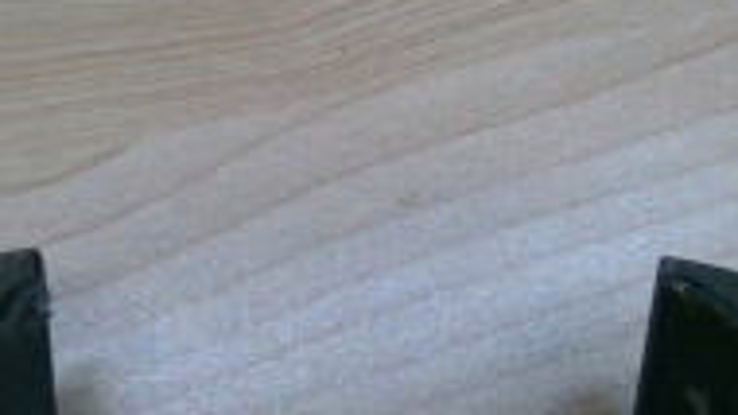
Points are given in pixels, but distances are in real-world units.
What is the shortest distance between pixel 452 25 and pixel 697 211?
0.159ft

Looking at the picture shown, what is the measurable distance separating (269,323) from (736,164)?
7.6 cm

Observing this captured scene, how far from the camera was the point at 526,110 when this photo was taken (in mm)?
137

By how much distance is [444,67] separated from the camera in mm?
140

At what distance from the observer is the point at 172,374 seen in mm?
110

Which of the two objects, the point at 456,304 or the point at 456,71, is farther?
the point at 456,71

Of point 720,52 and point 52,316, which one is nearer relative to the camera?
point 52,316

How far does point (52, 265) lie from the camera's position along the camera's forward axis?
0.378ft

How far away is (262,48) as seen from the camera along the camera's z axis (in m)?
0.14

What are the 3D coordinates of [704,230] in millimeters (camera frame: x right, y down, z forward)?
(48, 4, 130)

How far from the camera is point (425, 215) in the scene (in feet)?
0.41

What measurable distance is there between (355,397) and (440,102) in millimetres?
50

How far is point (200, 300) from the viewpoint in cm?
11.5

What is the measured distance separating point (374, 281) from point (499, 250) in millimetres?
19

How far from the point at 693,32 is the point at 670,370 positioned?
80 millimetres

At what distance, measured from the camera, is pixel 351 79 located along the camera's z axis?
13.7 cm

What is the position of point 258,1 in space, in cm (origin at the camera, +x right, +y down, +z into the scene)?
(-1.9, -3.5, 14.3)

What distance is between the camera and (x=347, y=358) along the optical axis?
11.4 centimetres

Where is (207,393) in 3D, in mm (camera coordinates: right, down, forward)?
(-22, 25, 109)

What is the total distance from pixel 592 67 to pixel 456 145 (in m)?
0.03
